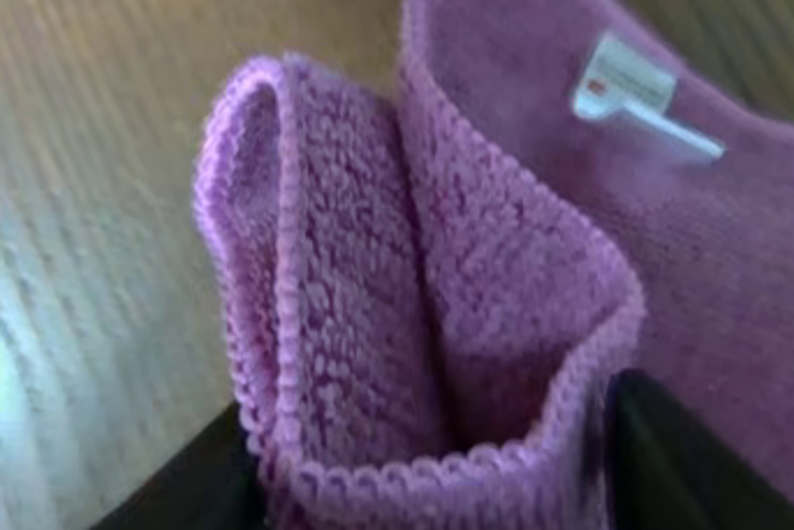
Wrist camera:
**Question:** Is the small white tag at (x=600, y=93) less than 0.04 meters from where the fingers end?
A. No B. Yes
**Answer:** A

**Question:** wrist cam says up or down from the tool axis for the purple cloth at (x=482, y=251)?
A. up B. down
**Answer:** A

